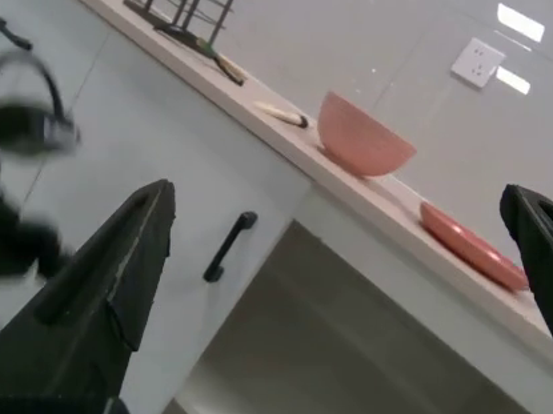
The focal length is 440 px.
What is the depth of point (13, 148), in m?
0.276
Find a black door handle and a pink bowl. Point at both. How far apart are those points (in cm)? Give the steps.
Black door handle: at (247, 220), depth: about 50.9 cm
Pink bowl: at (365, 148), depth: about 53.4 cm
Offset across the image: about 16.7 cm
Depth offset = 53.4 - 50.9 = 2.5 cm
Distance = sqrt(offset across the image^2 + depth offset^2) = sqrt(16.7^2 + 2.5^2) = 16.9 cm
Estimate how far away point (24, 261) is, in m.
0.304
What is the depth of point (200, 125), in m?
0.548
